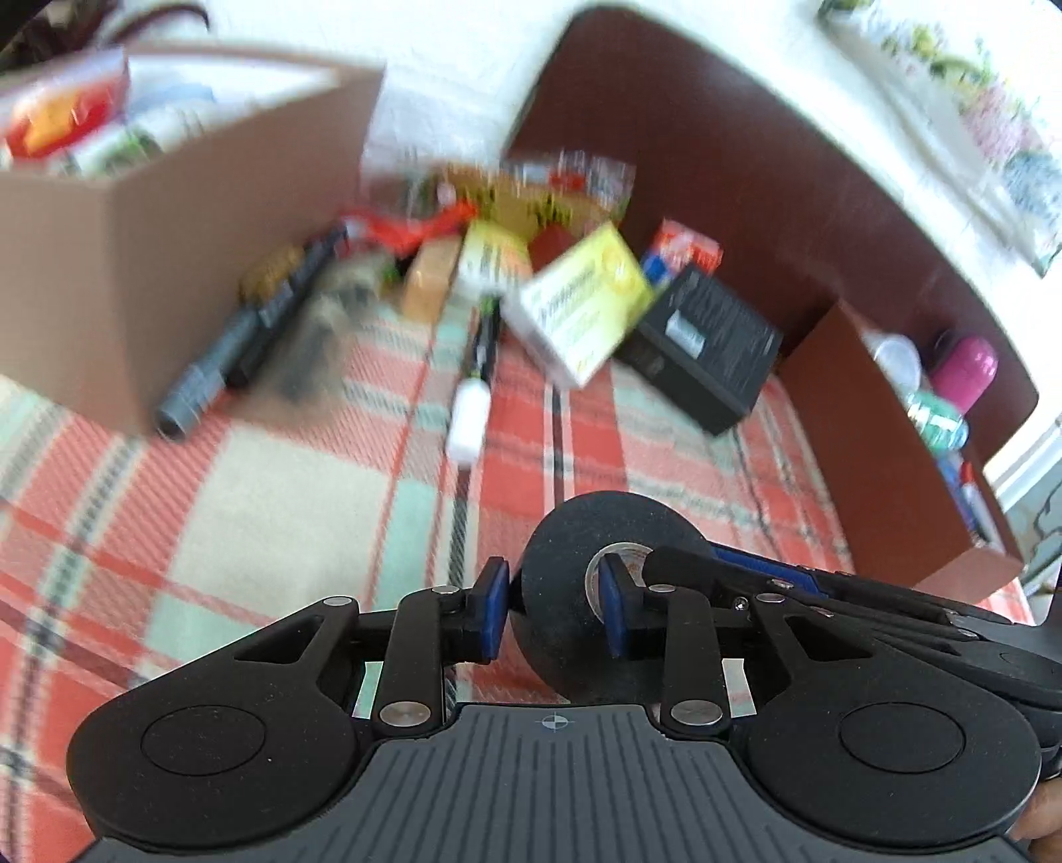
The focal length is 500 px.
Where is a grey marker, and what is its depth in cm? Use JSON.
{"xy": [225, 359], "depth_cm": 18.8}
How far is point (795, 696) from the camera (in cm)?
5.9
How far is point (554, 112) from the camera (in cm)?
33.4
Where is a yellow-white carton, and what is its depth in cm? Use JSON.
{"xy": [584, 299], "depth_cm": 30.3}
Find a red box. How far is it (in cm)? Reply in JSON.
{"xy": [683, 246], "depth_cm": 40.1}
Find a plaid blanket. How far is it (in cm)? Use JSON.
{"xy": [265, 505], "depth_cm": 17.3}
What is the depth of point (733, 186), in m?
0.370
